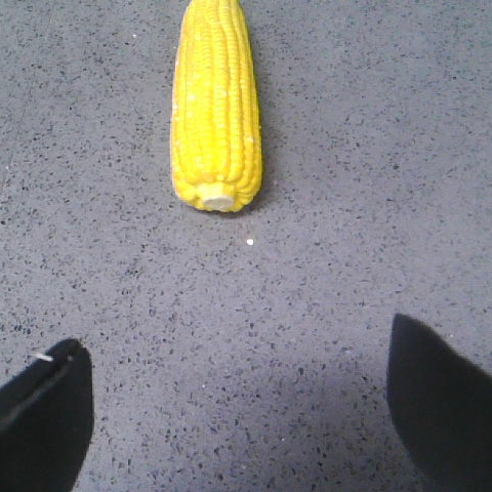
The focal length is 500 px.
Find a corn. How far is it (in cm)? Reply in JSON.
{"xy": [214, 120], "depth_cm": 27.2}
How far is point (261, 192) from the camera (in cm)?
30.1
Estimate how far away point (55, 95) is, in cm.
33.8
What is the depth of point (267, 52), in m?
0.356
